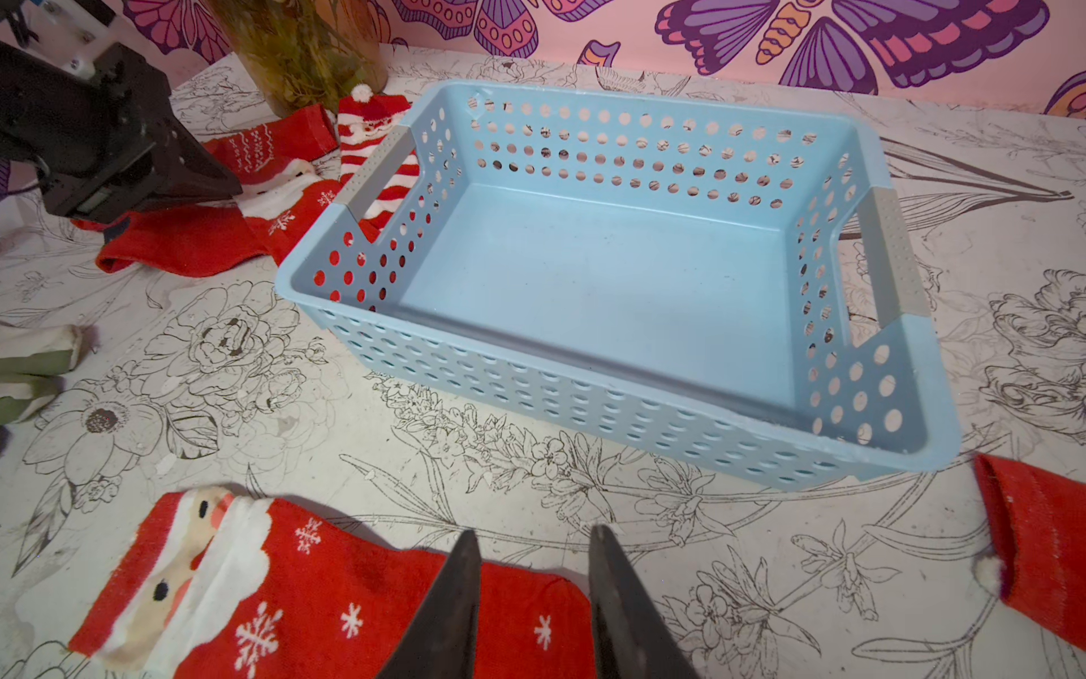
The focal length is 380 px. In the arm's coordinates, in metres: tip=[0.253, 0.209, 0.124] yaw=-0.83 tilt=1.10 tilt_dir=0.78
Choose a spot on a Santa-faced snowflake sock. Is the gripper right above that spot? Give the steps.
Santa-faced snowflake sock: pixel (296, 600)
Where the gripper would land: (553, 591)
Offset right in the picture ~ -0.123 m
Offset up in the picture ~ -0.004 m
Picture right, in the arm's axes = (cos(yaw), sin(yaw)) = (cos(-0.83), sin(-0.83)) = (0.675, -0.738)
Picture up, in the arm's axes = (-sin(yaw), cos(yaw)) = (0.738, 0.675)
Move = offset right * picture right + offset up * picture up = -0.123 * (0.675, -0.738) + (-0.004) * (0.738, 0.675) = (-0.086, 0.088) m
New position = tip + move = (0.253, 0.209) + (-0.086, 0.088) = (0.167, 0.297) m
Length of the move = sqrt((-0.086)**2 + 0.088**2) = 0.123 m
Lined up (within 0.02 m)? 0.123 >= 0.02, so no
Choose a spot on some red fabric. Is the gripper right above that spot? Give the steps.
Red fabric: pixel (141, 557)
Where the gripper would land: (553, 591)
Offset right in the picture ~ -0.213 m
Offset up in the picture ~ 0.012 m
Picture right, in the arm's axes = (cos(yaw), sin(yaw)) = (cos(-0.83), sin(-0.83)) = (0.675, -0.738)
Picture up, in the arm's axes = (-sin(yaw), cos(yaw)) = (0.738, 0.675)
Move = offset right * picture right + offset up * picture up = -0.213 * (0.675, -0.738) + 0.012 * (0.738, 0.675) = (-0.135, 0.165) m
New position = tip + move = (0.253, 0.209) + (-0.135, 0.165) = (0.118, 0.374) m
Length of the move = sqrt((-0.135)**2 + 0.165**2) = 0.213 m
Lined up (within 0.02 m)? 0.213 >= 0.02, so no
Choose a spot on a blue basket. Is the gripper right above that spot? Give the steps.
Blue basket: pixel (597, 276)
Where the gripper would land: (553, 591)
Offset right in the picture ~ 0.037 m
Offset up in the picture ~ 0.187 m
Picture right, in the arm's axes = (cos(yaw), sin(yaw)) = (cos(-0.83), sin(-0.83)) = (0.675, -0.738)
Picture up, in the arm's axes = (-sin(yaw), cos(yaw)) = (0.738, 0.675)
Move = offset right * picture right + offset up * picture up = 0.037 * (0.675, -0.738) + 0.187 * (0.738, 0.675) = (0.163, 0.099) m
New position = tip + move = (0.253, 0.209) + (0.163, 0.099) = (0.416, 0.308) m
Length of the move = sqrt(0.163**2 + 0.099**2) = 0.191 m
Lined up (within 0.02 m)? 0.191 >= 0.02, so no
